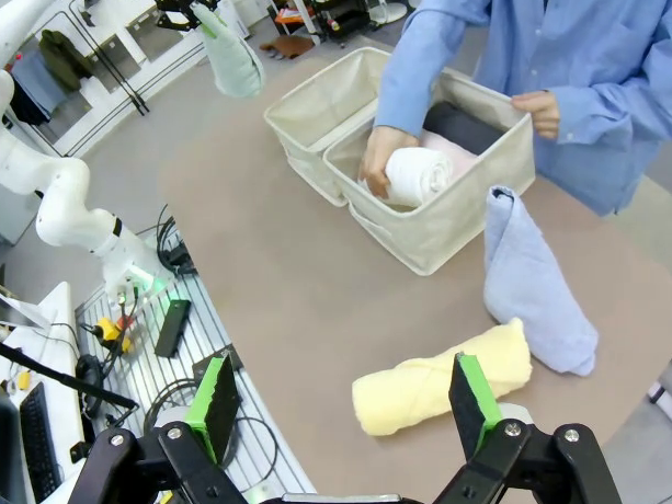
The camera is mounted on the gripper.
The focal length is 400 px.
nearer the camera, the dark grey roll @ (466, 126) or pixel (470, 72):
dark grey roll @ (466, 126)
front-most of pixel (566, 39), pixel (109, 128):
pixel (566, 39)
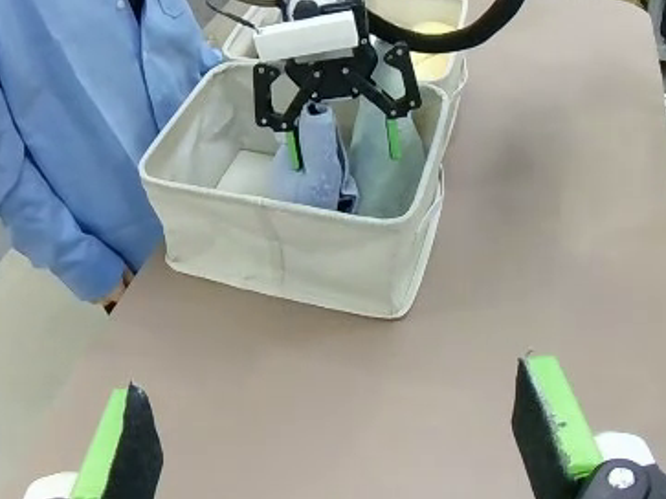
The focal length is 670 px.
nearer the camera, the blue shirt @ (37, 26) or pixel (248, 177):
blue shirt @ (37, 26)
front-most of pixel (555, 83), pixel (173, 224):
pixel (173, 224)
